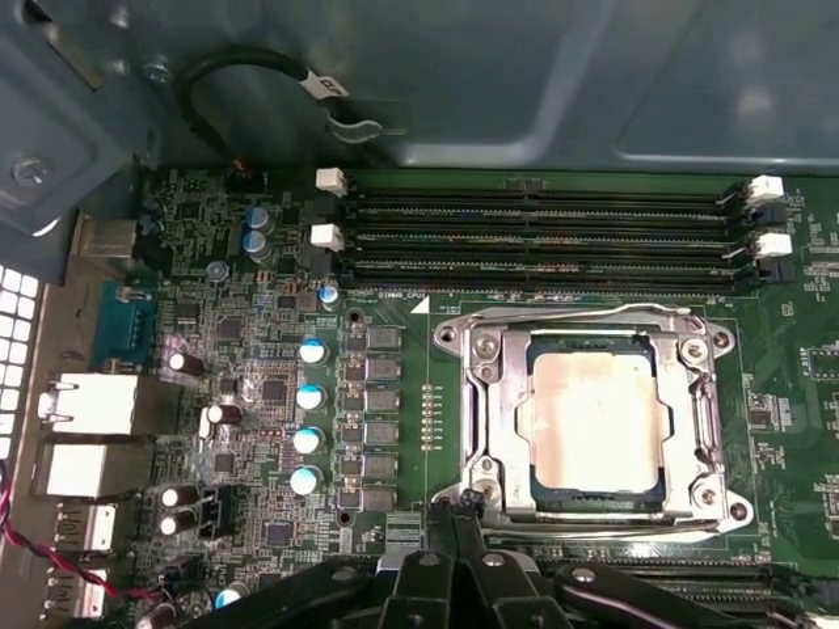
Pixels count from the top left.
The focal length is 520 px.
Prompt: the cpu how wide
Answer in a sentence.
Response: Edge to edge, the cpu spans 1.8 inches.

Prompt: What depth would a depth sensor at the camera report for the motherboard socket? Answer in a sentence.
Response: The distance from the camera to the motherboard socket is 6.7 inches.

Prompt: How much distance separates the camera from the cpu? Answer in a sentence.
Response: The cpu appears at a camera distance of 6.5 inches.

